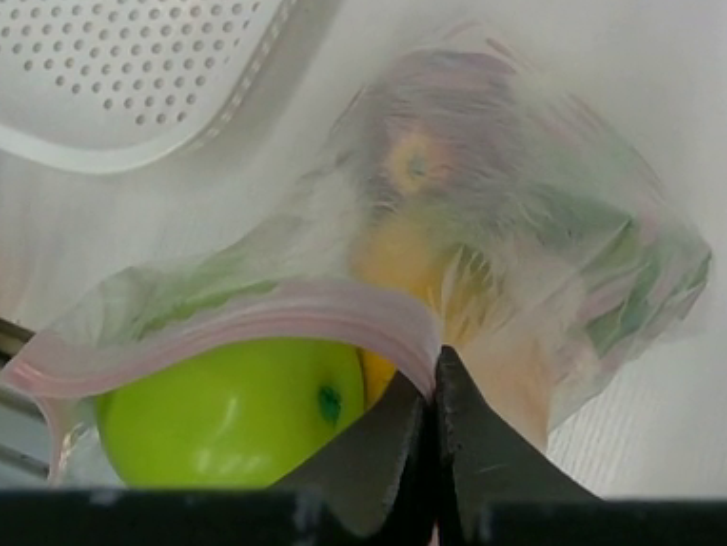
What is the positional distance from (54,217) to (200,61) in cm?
12.8

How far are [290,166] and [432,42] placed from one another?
0.112 metres

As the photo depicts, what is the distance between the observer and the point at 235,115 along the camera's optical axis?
1.457 ft

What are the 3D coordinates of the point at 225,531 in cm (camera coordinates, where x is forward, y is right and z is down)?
(3.5, -0.6, 1.2)

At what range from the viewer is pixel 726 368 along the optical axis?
422 millimetres

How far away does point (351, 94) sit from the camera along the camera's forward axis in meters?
0.445

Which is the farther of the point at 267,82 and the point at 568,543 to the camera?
the point at 267,82

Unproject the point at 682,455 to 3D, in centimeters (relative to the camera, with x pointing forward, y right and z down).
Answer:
(42.1, 18.8, 10.7)

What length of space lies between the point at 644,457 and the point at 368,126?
0.252 m

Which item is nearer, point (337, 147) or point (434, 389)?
point (434, 389)

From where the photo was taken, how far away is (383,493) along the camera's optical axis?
0.084 m

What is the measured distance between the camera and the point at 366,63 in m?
0.446

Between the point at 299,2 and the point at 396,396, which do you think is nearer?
the point at 396,396

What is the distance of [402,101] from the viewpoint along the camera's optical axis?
437mm

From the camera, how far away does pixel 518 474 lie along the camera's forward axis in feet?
0.293

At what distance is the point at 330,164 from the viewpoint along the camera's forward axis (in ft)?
1.431

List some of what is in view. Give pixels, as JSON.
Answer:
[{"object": "zipper", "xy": [259, 316]}, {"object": "lime fruit", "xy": [225, 415]}, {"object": "bag", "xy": [558, 263]}]

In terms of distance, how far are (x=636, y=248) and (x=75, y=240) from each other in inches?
12.97
